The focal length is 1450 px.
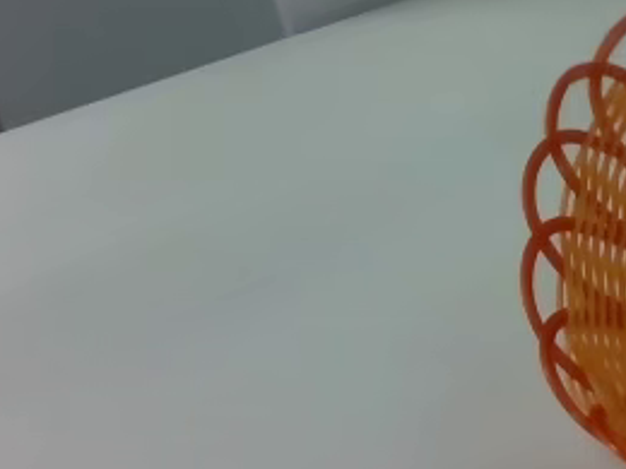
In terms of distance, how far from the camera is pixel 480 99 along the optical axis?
24.50 inches

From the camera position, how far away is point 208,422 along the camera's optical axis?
1.423 ft

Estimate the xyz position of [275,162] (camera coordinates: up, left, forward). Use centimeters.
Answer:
(3.1, 1.6, 62.7)

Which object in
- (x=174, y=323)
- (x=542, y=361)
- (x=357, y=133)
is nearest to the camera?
(x=542, y=361)

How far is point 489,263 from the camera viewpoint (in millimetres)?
472

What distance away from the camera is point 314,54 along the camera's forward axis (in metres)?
0.770

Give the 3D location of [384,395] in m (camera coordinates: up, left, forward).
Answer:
(-0.046, -0.020, 0.415)

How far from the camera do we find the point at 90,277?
565 mm

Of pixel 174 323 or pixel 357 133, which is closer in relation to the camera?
pixel 174 323

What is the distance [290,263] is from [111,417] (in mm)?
95

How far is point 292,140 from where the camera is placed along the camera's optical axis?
64.4cm

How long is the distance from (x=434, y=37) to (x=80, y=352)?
0.987ft

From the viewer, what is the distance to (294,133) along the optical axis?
65.4cm

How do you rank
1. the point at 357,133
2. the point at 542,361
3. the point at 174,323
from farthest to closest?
the point at 357,133 → the point at 174,323 → the point at 542,361

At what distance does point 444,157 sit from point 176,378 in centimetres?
15.9

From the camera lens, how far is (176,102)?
755mm

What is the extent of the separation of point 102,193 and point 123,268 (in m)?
0.095

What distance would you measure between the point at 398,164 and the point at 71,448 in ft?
0.631

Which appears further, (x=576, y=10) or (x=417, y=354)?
(x=576, y=10)

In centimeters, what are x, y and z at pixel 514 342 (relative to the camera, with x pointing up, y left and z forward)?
(-3.1, -5.8, 42.0)

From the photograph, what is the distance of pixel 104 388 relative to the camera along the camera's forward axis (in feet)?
1.557

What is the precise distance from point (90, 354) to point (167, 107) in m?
0.274

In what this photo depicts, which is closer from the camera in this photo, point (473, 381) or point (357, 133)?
point (473, 381)
